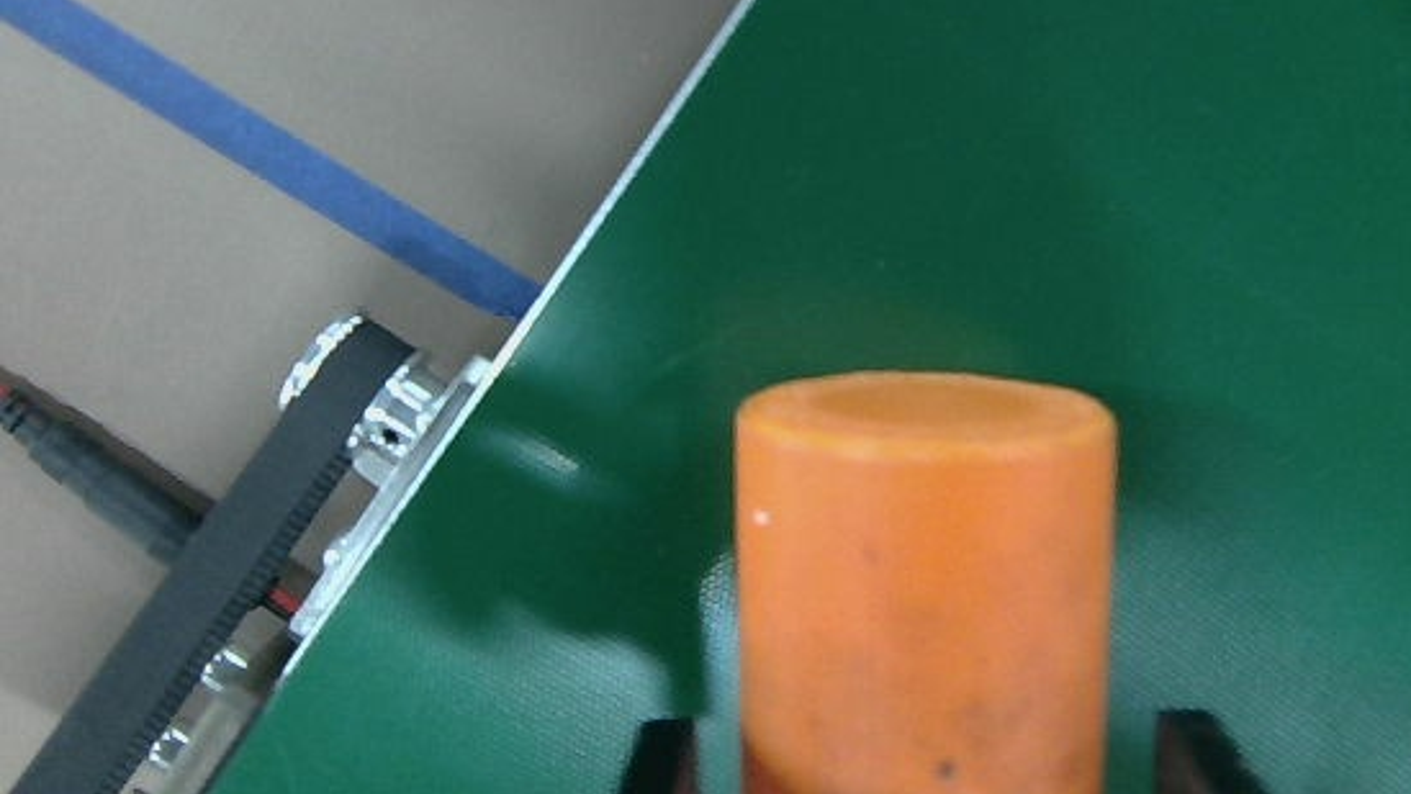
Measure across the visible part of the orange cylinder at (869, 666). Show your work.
Real span ≈ 4.4 cm
Endpoints: (741, 666), (1106, 666)
Span in the image = 1106 - 741 = 365 px
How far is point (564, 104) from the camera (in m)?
0.23
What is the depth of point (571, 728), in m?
0.17
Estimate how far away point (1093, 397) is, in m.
0.17
